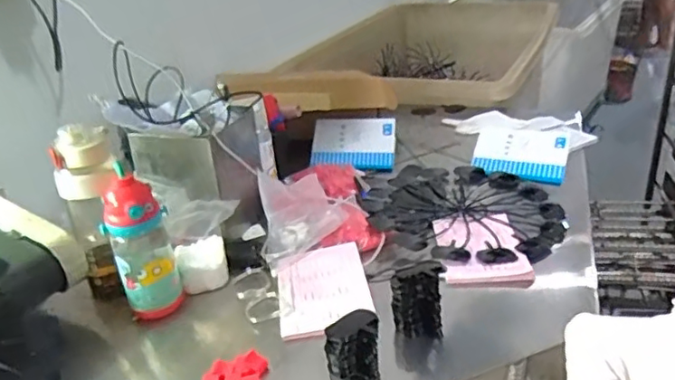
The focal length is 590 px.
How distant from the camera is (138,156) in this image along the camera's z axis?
0.94 meters

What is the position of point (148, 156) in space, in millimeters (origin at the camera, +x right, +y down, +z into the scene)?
(-301, -54, 940)

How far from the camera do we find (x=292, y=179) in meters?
1.12

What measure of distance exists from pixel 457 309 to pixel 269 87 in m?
0.82

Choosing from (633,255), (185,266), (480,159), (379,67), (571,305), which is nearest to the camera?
(185,266)

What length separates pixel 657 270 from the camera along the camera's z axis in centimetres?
129.5

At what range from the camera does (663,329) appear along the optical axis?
0.41 m

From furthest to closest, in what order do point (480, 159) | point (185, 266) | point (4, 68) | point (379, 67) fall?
point (379, 67), point (480, 159), point (4, 68), point (185, 266)

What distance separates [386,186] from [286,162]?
247 mm

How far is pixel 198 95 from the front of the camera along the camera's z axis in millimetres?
992

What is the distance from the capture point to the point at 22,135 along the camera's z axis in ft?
3.29

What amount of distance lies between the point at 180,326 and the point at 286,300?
0.494 feet

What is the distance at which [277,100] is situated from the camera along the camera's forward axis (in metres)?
1.16

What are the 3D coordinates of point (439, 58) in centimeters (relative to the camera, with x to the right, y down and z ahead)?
(41.7, -53.9, 241.4)

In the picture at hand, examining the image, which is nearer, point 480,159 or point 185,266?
point 185,266

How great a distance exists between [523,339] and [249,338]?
3.593 ft

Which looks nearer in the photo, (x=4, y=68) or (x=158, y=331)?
(x=158, y=331)

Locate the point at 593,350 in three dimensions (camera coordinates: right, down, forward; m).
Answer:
(0.175, 0.110, 0.403)

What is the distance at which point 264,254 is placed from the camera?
2.908ft

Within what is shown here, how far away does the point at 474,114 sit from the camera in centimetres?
137.0

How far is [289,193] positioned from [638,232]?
847 mm

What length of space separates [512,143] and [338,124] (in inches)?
14.02

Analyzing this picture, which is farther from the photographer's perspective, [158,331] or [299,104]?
[299,104]
